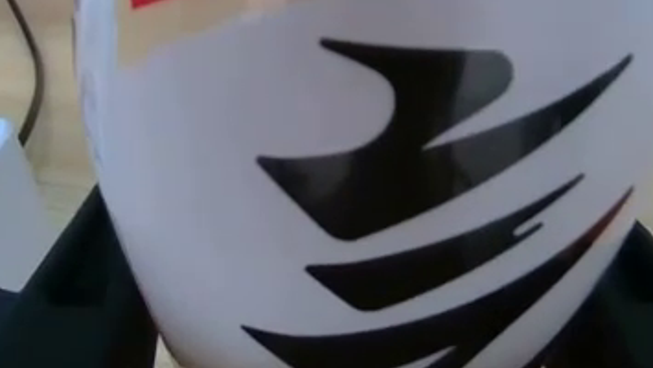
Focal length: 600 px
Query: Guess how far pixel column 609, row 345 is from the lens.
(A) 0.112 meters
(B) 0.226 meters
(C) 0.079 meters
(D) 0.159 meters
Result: C
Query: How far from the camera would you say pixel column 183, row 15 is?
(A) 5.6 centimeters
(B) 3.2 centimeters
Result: A
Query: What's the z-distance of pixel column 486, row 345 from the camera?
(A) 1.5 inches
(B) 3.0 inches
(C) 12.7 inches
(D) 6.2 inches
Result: B
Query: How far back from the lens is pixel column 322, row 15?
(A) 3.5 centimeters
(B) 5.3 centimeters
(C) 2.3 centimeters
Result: B
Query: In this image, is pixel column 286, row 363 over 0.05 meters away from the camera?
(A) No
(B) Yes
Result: B
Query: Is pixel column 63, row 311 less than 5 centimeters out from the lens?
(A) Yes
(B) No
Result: B
